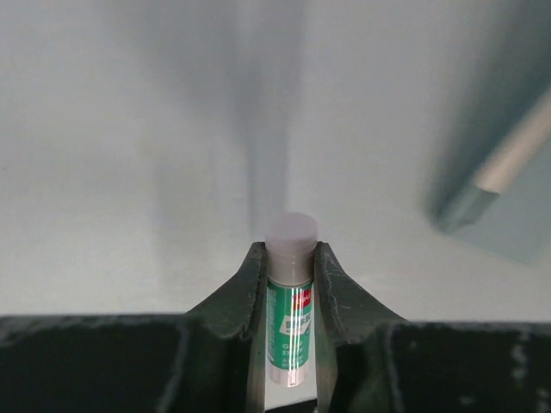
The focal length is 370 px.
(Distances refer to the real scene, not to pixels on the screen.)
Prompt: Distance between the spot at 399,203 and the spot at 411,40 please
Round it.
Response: 3 inches

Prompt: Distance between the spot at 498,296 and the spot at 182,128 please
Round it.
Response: 11 inches

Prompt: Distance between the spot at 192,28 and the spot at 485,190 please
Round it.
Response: 7 inches

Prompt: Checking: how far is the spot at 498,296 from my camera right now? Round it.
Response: 11 inches

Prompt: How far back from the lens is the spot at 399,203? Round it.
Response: 8 inches

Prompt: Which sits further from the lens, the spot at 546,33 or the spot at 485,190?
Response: the spot at 485,190

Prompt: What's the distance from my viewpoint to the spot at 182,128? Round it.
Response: 6 inches

